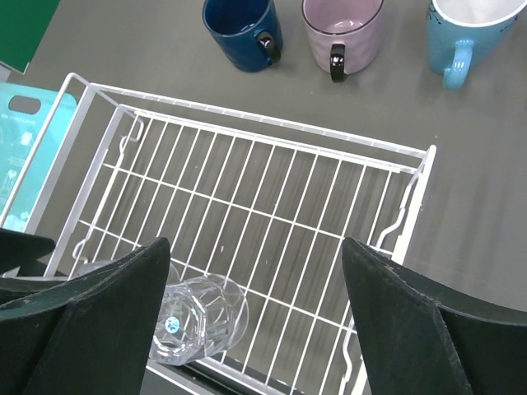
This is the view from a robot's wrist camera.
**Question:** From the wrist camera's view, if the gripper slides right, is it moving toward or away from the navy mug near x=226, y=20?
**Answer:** away from

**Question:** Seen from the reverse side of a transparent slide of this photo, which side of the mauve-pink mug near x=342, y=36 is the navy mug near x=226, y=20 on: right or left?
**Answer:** right

